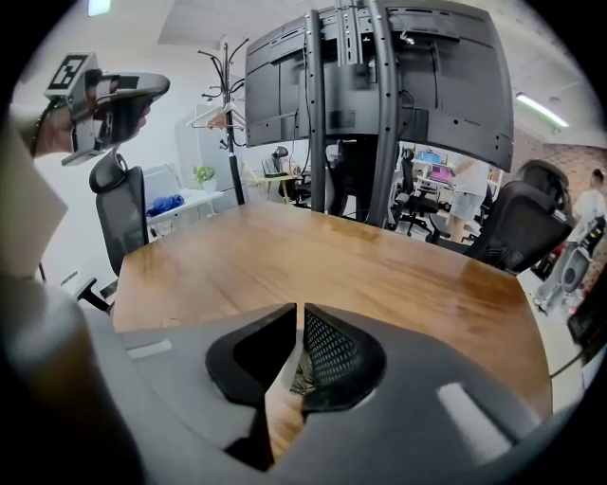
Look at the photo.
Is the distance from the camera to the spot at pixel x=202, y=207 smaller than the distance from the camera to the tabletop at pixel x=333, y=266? No.
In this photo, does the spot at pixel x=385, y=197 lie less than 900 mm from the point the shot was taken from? Yes.
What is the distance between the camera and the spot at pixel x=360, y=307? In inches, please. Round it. About 7 in.
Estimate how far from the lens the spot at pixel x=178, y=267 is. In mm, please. About 250 mm.
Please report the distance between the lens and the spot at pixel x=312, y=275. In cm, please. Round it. About 24 cm.
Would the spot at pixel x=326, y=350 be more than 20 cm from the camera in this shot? No.
